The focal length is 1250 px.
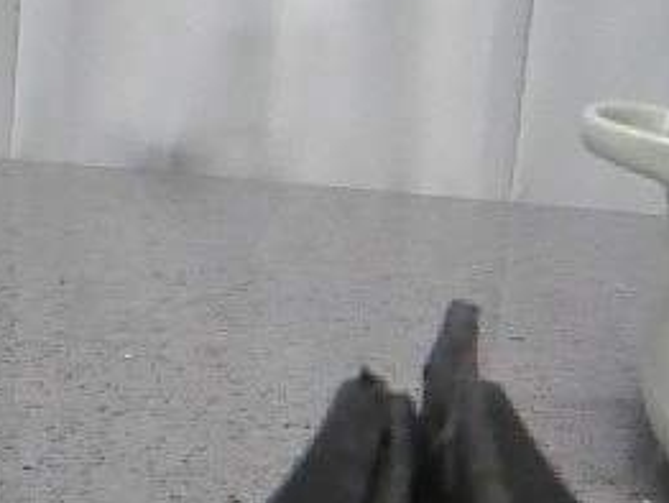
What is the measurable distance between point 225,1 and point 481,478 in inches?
27.68

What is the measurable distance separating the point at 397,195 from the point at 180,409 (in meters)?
0.36

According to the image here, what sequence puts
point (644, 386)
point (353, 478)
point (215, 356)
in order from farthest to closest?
point (215, 356) > point (644, 386) > point (353, 478)

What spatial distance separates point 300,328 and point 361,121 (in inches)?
10.79

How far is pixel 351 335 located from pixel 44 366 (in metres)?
0.13

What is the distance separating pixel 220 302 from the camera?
0.57 metres

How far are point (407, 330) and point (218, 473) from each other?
0.525 feet

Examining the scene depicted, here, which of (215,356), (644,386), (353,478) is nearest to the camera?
(353,478)

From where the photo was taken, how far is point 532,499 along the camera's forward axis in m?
0.09

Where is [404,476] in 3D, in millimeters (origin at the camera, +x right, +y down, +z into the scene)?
(6, 19, 106)

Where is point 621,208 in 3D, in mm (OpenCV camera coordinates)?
(185, -28, 793)

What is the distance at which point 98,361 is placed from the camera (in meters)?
0.50

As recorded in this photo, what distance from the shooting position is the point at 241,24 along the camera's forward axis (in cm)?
77.6

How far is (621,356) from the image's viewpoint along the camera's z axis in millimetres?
536

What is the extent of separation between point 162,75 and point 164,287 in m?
0.23

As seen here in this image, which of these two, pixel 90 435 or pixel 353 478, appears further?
pixel 90 435

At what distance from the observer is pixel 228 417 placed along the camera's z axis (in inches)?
17.82

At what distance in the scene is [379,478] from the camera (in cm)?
10.0

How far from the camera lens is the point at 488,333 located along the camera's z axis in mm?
556

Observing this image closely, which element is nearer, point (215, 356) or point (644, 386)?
point (644, 386)

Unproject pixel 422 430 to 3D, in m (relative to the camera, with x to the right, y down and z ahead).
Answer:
(0.009, 0.017, 0.122)

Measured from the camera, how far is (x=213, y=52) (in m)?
0.78
